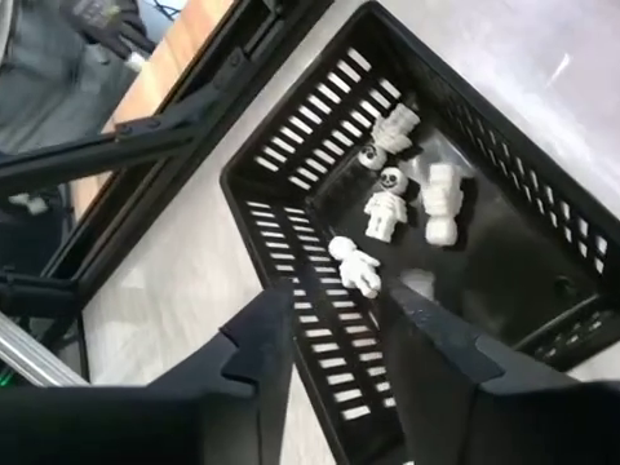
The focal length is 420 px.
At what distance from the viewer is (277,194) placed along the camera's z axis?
0.750 ft

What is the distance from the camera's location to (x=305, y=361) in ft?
0.532

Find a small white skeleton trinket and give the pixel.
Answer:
(355, 264)

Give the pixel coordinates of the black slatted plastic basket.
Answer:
(618,279)

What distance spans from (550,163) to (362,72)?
0.340ft

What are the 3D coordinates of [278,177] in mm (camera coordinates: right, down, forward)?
(-17, -29, 225)

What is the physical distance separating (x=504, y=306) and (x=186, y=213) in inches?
9.58

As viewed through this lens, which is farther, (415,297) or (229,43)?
(229,43)

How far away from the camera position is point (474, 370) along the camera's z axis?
0.064 m

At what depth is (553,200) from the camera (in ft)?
0.428

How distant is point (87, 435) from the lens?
0.113 feet

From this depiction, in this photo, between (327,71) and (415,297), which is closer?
(415,297)

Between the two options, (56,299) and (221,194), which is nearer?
(221,194)

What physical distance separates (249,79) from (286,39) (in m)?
0.036

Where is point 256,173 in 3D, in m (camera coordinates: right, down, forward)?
(-0.028, -0.031, 0.220)

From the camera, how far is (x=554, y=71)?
177 millimetres

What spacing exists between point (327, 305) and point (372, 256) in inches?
1.39

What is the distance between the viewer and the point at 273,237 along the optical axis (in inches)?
8.00

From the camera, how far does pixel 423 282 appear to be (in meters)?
0.189
